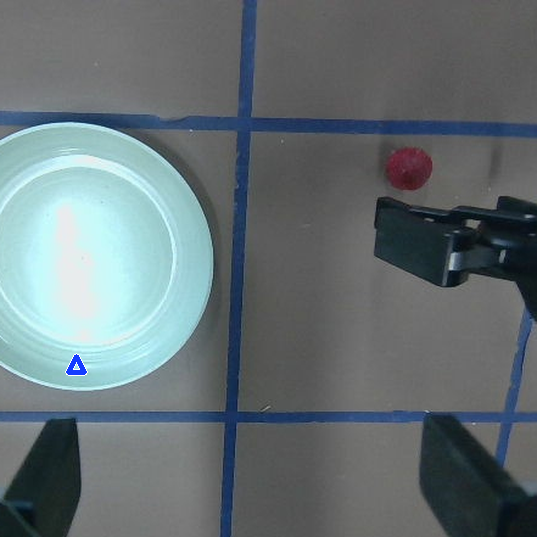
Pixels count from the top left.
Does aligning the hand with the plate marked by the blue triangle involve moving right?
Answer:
No.
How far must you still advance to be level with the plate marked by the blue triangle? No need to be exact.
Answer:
Around 0.27m forward.
